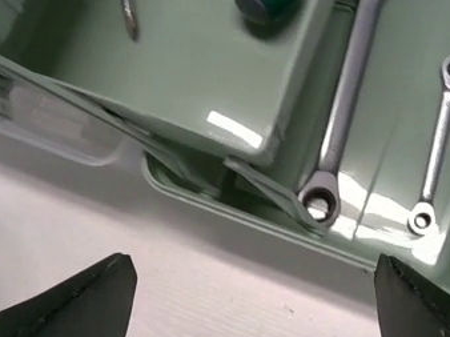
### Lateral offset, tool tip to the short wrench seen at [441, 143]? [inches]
For the short wrench seen at [441, 143]: 5.0in to the right.

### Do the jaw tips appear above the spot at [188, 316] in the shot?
Yes.

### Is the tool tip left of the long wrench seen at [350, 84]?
Yes.

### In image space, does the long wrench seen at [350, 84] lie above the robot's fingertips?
Yes.

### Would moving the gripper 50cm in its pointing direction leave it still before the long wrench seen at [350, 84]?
No.

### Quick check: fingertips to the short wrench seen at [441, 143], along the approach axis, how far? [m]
About 0.202m along the axis.

